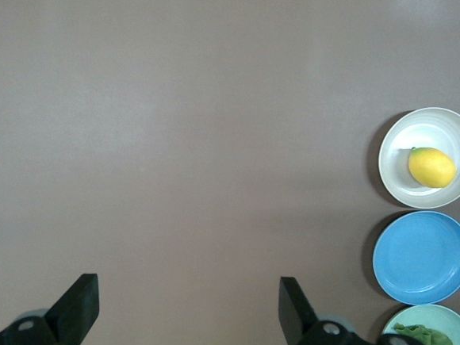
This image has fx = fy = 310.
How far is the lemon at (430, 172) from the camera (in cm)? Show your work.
Physical span: about 7.1 cm
Opposite edges: (427, 186), (436, 149)
Span in pixels = sqrt((436 - 427)^2 + (186 - 149)^2) = 38 px
Depth = focal length * physical span / span in pixels = 310 * 7.1 / 38 = 57.9 cm
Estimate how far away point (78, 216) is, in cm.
61.9
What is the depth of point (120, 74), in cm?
59.6
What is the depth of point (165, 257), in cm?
62.8
